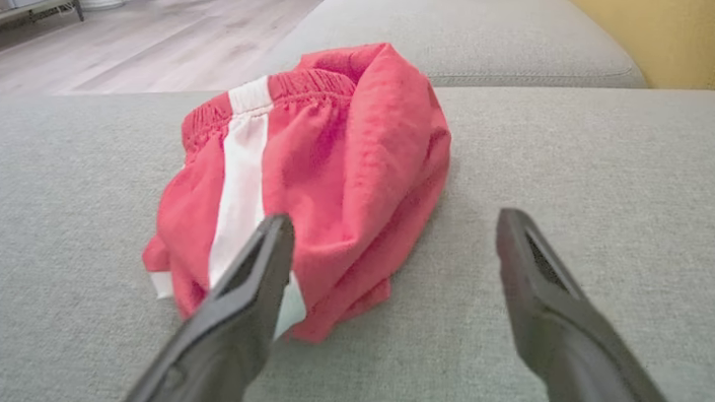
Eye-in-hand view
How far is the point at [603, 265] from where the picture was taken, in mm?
About 239 mm.
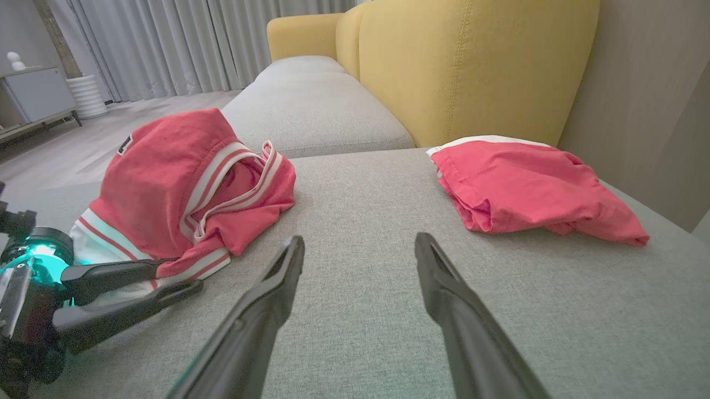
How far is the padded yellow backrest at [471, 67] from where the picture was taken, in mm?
About 510 mm.
